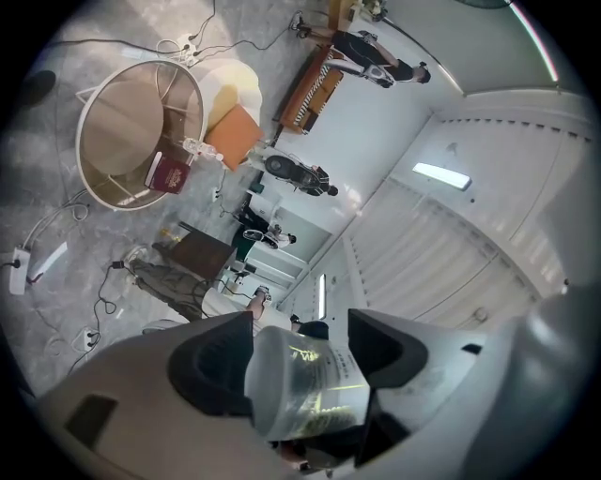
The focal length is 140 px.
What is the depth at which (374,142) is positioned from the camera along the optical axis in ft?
8.62

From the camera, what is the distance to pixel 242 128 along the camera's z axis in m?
1.02

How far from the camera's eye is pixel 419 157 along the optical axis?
7.756ft

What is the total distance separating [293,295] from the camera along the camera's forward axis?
5.42m

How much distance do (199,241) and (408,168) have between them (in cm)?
402.5

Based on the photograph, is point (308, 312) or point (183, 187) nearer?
point (183, 187)

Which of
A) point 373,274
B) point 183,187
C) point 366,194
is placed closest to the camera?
point 183,187

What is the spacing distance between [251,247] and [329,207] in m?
2.39

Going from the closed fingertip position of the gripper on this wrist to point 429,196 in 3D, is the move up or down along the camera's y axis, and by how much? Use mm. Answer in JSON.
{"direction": "up", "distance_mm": 727}

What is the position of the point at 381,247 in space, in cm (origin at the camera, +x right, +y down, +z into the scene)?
(153.4, 14.1, 252.3)

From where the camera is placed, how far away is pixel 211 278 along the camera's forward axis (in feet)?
3.68

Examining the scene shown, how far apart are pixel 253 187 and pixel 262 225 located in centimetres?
94.6

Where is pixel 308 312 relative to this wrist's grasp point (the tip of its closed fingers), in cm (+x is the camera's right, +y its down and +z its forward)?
(16.9, 200.7, 366.7)

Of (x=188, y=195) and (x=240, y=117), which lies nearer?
(x=240, y=117)

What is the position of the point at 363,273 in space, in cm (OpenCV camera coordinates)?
(124.0, 65.8, 267.9)

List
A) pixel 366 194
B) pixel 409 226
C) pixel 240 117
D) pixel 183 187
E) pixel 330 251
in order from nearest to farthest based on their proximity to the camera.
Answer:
pixel 240 117, pixel 183 187, pixel 409 226, pixel 366 194, pixel 330 251

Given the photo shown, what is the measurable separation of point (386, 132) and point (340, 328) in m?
4.30

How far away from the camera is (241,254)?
12.830ft

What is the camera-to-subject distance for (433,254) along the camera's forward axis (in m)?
1.47

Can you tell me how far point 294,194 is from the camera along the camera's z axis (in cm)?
351.3

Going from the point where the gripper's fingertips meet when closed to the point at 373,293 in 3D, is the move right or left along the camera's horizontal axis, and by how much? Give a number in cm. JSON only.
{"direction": "right", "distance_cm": 120.5}

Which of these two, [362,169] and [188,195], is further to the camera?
[362,169]

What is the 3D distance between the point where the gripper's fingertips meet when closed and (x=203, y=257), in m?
1.48

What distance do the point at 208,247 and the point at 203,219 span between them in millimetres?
772

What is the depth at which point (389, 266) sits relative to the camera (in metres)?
2.14

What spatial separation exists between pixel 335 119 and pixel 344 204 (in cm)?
204.3

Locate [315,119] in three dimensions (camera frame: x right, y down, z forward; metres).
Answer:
(0.290, -2.575, 2.445)
